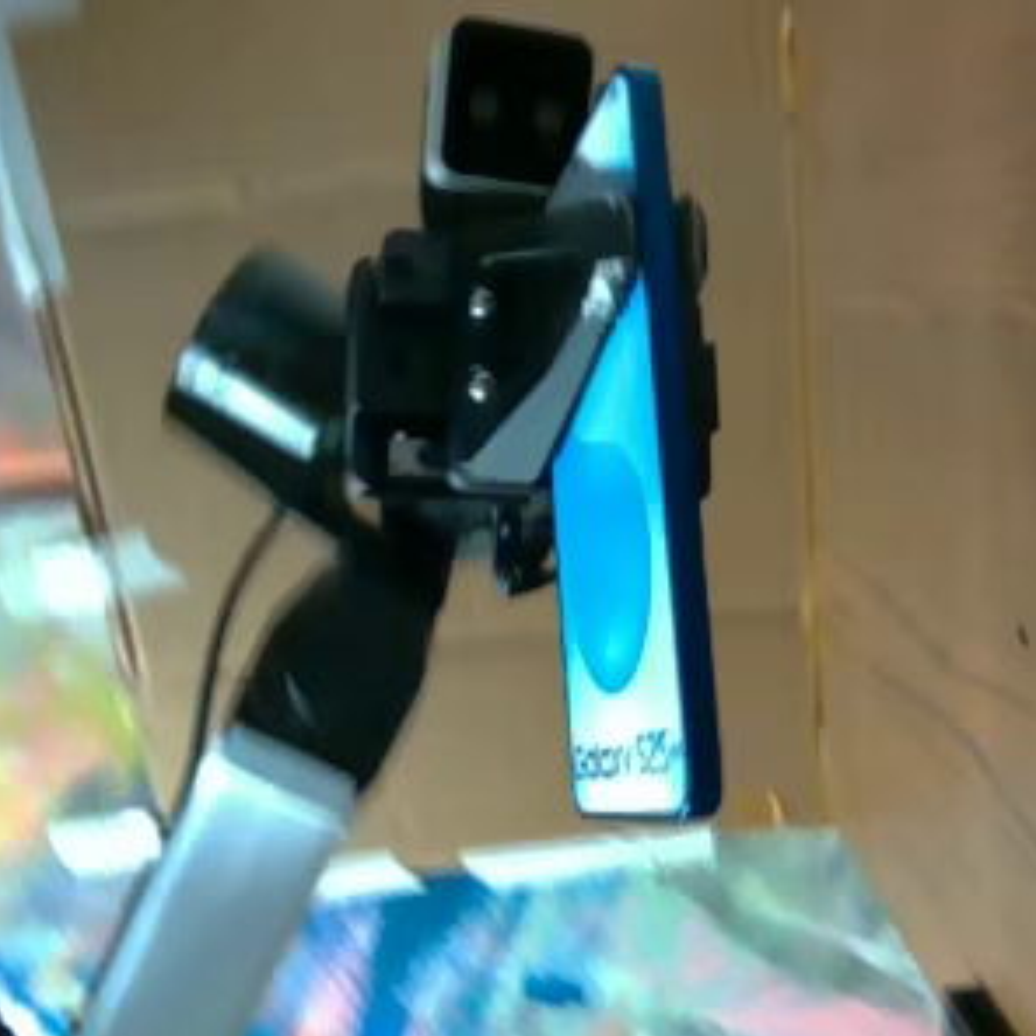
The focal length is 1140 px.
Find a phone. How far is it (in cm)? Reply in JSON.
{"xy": [628, 460], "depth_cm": 22.8}
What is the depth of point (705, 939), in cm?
110.1
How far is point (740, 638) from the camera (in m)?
0.999
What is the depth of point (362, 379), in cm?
30.3
